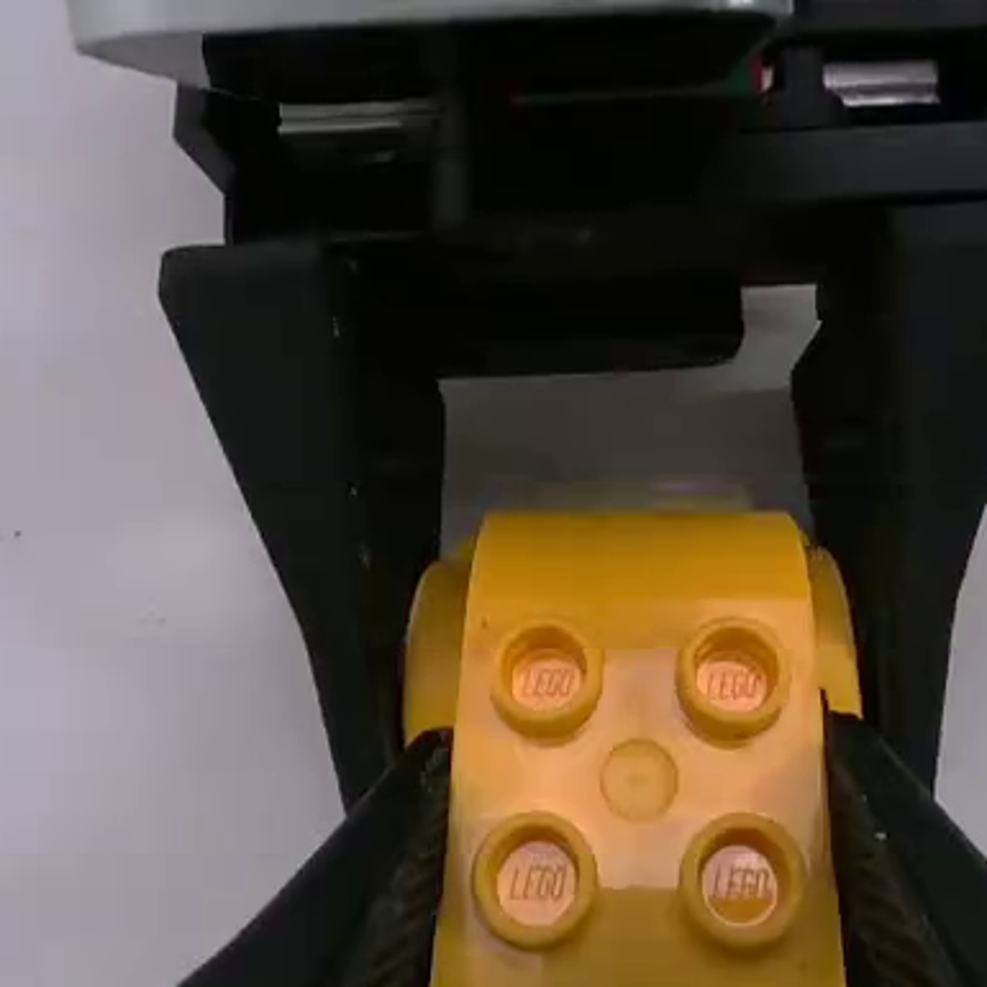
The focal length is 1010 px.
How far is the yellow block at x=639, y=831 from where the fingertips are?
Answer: 1.5 cm
